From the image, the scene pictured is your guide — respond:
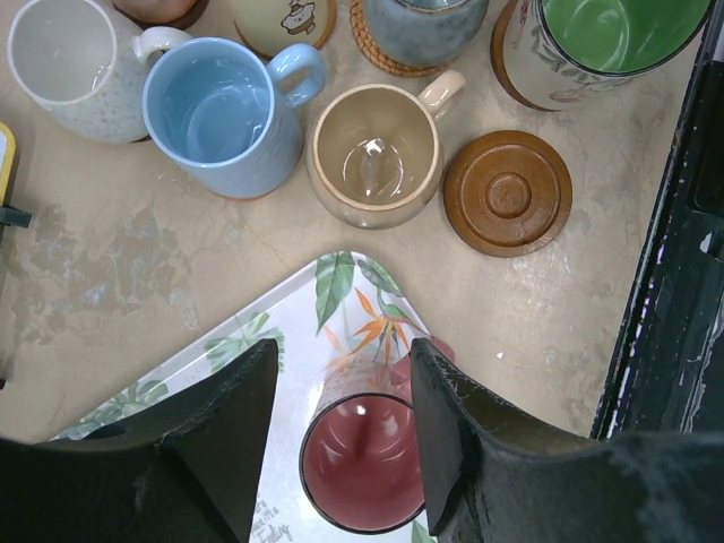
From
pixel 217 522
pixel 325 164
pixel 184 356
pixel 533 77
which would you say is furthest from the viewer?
pixel 184 356

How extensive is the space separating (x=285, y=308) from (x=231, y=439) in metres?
0.295

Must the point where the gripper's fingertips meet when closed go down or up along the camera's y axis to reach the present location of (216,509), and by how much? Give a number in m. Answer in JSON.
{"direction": "down", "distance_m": 0.021}

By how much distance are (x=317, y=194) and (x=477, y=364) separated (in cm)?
20.5

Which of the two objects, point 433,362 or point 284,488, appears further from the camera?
point 284,488

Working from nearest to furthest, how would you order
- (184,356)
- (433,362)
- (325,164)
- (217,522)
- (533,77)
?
(217,522)
(433,362)
(325,164)
(533,77)
(184,356)

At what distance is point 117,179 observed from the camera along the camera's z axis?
1.283 ft

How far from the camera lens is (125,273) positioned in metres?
0.392

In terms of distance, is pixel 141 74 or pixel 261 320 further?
pixel 261 320

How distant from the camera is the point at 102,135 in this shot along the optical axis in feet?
1.099

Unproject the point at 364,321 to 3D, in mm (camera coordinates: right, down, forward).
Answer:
(-3, 41, 385)

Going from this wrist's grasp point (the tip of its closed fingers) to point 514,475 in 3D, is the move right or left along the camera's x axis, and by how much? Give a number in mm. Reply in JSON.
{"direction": "right", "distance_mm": 25}

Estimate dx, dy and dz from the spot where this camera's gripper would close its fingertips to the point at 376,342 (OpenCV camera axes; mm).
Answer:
(15, 33, 237)

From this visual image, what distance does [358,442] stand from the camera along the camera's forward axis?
0.372 m

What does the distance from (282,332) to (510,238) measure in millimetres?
214

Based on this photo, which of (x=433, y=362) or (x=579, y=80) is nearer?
(x=433, y=362)

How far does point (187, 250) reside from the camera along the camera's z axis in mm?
391

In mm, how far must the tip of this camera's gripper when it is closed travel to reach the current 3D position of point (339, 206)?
170

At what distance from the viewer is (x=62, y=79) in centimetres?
31.9

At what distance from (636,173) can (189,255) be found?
403 mm

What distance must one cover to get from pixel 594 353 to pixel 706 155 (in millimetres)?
198

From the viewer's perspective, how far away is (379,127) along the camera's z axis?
0.356 metres

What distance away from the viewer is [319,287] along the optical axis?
385 millimetres

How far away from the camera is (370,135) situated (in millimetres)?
363

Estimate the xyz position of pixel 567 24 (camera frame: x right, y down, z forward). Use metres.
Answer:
(0.165, -0.208, 0.361)

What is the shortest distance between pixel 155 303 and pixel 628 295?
16.57 inches

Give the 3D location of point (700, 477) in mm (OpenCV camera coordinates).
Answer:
(24, 15, 31)
